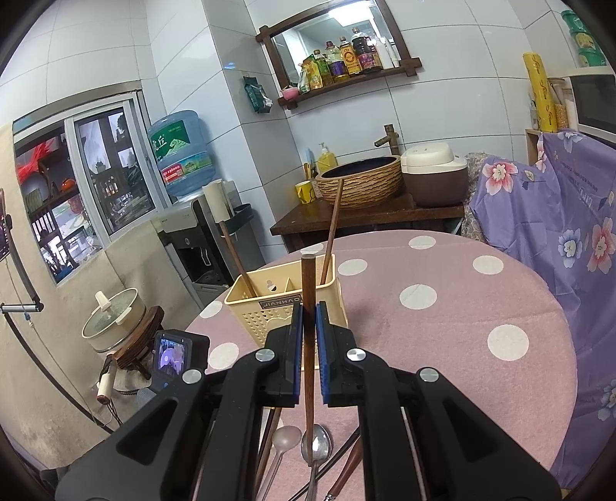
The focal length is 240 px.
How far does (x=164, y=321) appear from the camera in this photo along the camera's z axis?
39.86 inches

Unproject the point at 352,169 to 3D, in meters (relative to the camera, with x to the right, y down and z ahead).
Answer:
(0.207, -0.379, 1.074)

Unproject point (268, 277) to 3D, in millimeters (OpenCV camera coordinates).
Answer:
(-57, 41, 336)

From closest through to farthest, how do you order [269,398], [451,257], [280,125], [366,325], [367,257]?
[269,398]
[366,325]
[451,257]
[367,257]
[280,125]

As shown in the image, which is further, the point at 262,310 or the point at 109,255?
the point at 109,255

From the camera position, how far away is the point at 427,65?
0.76m

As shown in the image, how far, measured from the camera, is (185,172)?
0.89 metres

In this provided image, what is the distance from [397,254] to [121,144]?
53.57 inches

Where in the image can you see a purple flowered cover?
(558, 231)

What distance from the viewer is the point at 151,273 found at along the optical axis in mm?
978

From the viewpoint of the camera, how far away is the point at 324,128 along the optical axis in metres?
1.16

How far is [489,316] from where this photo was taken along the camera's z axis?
284mm

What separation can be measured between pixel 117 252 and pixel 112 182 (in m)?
0.37

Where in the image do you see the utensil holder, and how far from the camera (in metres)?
(285, 308), 0.273 metres

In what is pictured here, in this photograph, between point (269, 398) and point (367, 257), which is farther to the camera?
point (367, 257)

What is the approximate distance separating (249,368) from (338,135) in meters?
1.26

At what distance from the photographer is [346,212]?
2.994 feet

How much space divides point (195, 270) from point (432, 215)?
1112mm

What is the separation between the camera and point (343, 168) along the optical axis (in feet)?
3.56
